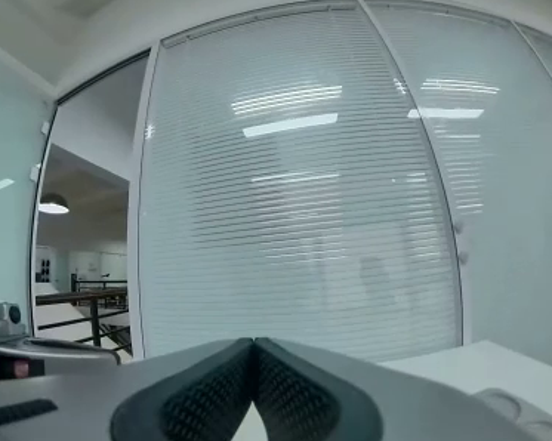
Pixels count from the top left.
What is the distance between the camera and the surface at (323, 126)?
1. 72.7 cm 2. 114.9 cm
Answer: 1. 72.7 cm
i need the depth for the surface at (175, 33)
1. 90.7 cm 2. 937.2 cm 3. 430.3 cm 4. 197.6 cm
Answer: 1. 90.7 cm
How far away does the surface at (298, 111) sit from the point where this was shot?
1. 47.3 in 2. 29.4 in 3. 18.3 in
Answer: 2. 29.4 in
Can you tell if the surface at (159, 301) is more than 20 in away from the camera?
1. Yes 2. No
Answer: 1. Yes
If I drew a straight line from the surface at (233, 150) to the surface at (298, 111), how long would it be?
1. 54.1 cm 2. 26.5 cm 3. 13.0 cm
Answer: 2. 26.5 cm
